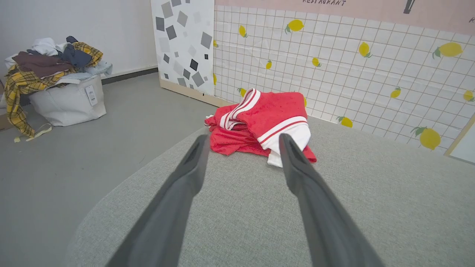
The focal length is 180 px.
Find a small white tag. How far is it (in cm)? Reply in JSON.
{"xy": [89, 89], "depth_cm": 103.9}
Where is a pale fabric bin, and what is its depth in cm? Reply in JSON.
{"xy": [61, 104], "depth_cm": 98.2}
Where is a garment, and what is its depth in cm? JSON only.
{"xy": [45, 65], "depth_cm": 84.6}
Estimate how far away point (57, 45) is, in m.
0.91
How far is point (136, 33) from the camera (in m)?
1.62
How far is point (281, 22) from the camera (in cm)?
87.0
